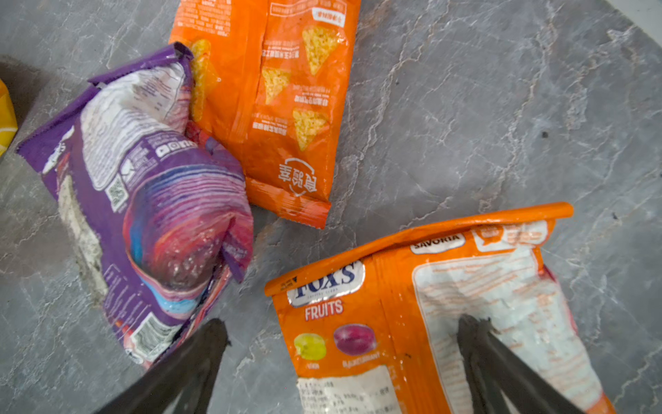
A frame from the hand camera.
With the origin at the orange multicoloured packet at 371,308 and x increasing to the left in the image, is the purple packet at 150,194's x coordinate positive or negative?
positive

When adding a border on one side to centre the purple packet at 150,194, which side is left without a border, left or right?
right

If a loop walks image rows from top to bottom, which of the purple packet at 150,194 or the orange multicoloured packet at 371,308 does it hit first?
the purple packet

